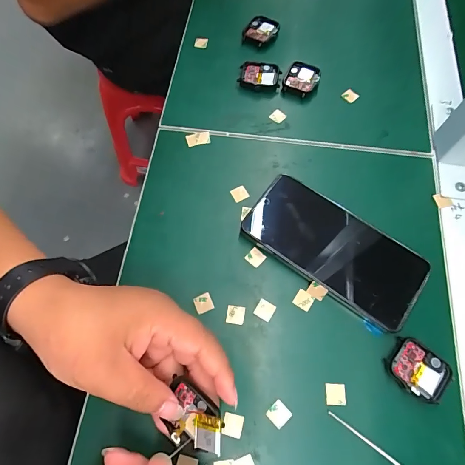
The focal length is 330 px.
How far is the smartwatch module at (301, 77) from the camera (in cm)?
38.5
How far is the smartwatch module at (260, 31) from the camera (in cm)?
41.3
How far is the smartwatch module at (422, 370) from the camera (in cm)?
26.6
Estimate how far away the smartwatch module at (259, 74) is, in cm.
38.7
